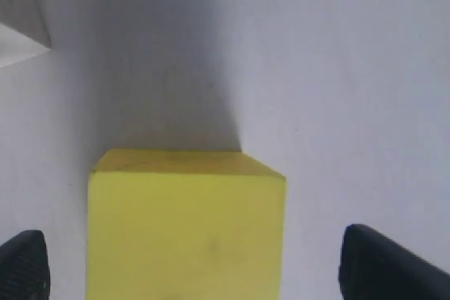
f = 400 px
What tool-frame translation puts the tip on the yellow cube @ (186, 224)?
Answer:
0.2cm left / 1.0cm up / 0.2cm forward
